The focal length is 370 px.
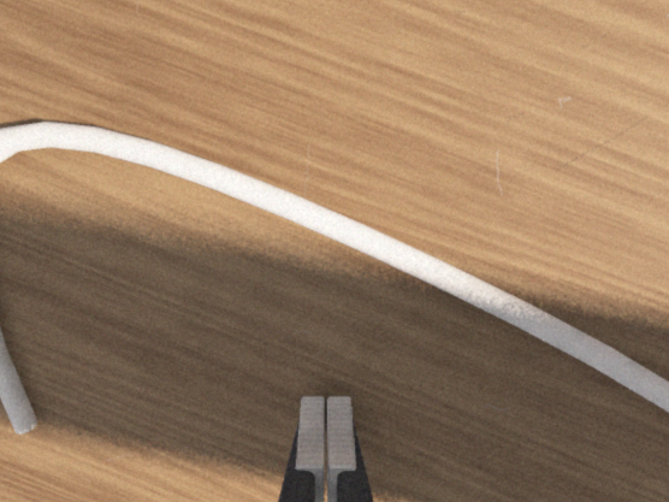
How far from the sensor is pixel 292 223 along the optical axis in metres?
0.089

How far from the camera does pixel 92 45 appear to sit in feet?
0.267

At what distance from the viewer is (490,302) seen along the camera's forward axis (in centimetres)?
8.3

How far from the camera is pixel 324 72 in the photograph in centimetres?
7.7

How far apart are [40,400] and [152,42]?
0.117 m

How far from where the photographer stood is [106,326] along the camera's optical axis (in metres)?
0.108

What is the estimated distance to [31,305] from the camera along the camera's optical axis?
109 millimetres

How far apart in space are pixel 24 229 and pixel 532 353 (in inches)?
5.36

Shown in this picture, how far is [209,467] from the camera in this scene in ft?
0.397

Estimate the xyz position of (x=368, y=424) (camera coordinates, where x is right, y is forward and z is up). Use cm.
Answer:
(0.9, 10.6, -4.8)

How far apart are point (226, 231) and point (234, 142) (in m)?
0.022

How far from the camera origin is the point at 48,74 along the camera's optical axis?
8.5 centimetres

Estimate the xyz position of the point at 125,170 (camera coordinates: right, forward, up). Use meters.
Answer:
(-0.052, 0.091, 0.020)

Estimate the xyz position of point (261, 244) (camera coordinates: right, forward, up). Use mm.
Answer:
(-18, 92, 2)

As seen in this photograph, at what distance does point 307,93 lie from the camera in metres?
0.079

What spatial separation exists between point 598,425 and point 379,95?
9.7 cm
